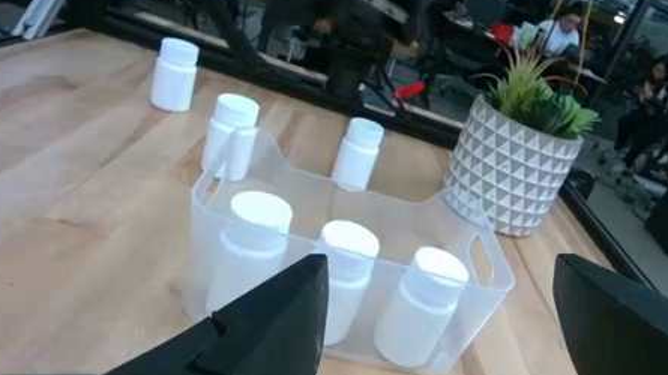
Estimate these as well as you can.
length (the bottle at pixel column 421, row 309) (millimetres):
77
